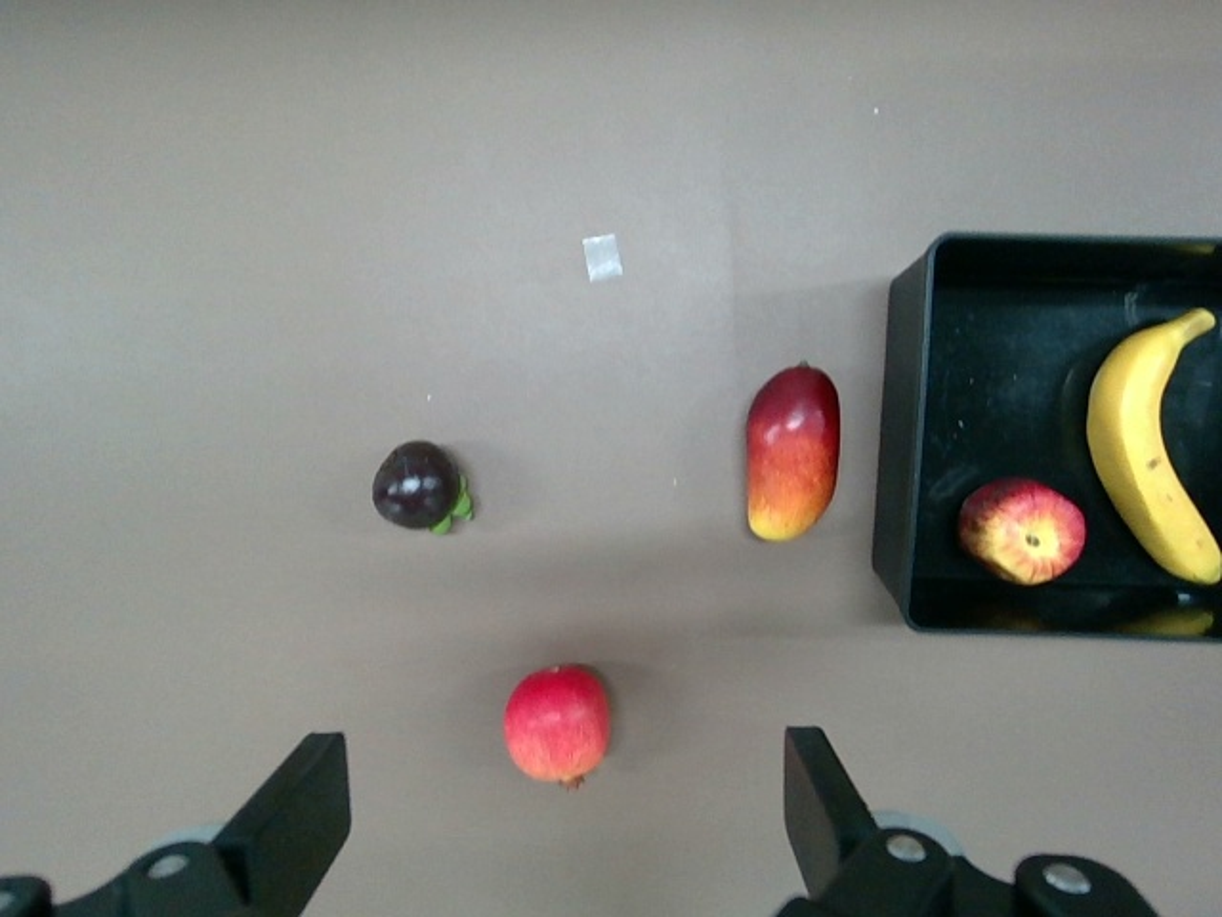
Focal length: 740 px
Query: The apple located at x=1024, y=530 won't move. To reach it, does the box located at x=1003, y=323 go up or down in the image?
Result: down
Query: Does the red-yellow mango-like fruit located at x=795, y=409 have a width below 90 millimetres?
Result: yes
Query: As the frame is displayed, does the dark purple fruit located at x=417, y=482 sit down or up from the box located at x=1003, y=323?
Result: down
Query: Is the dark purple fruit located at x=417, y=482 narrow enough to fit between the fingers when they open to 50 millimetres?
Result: no
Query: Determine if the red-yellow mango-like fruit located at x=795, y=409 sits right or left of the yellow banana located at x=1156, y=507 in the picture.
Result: left
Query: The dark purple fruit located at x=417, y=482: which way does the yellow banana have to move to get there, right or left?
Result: left
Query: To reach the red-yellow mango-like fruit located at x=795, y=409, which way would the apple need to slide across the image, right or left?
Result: left
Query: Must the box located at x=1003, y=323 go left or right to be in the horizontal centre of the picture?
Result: left
